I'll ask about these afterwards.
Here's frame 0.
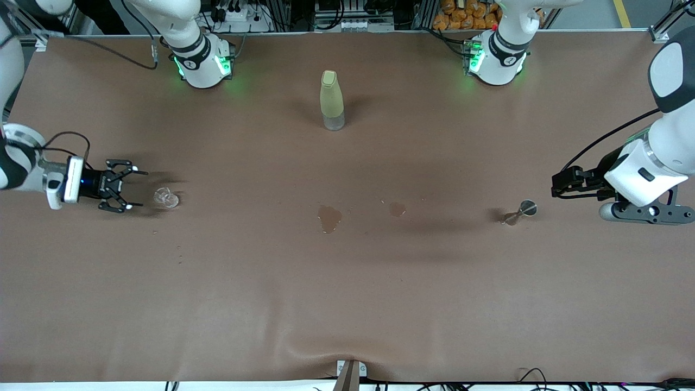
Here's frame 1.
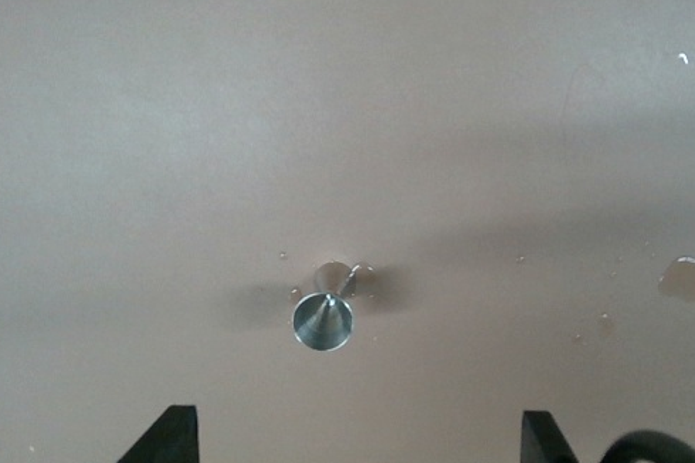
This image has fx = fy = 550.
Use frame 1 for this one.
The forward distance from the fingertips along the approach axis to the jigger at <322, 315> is 277 millimeters.
